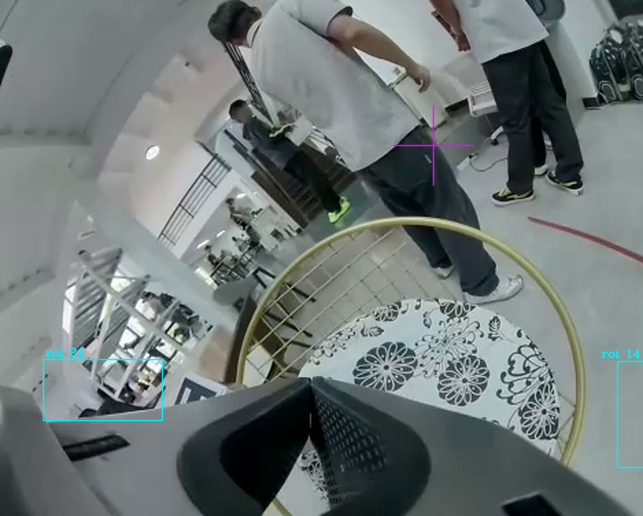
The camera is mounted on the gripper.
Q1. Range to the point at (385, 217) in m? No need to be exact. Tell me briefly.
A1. Depth: 1.8 metres.

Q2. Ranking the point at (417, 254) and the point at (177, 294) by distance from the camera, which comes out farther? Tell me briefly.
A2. the point at (177, 294)

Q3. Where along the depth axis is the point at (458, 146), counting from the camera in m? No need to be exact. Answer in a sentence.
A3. The depth is 1.6 metres.

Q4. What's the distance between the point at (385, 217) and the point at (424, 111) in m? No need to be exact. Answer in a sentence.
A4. The distance is about 1.5 metres.

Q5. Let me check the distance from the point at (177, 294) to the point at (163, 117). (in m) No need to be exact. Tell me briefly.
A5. Approximately 6.9 metres.

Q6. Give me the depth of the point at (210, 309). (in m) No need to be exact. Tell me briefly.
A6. 1.8 metres from the camera.

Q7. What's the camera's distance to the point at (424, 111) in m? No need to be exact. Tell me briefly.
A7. Depth: 2.1 metres.

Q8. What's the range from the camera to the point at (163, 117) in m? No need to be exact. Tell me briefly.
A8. Maybe 4.9 metres.

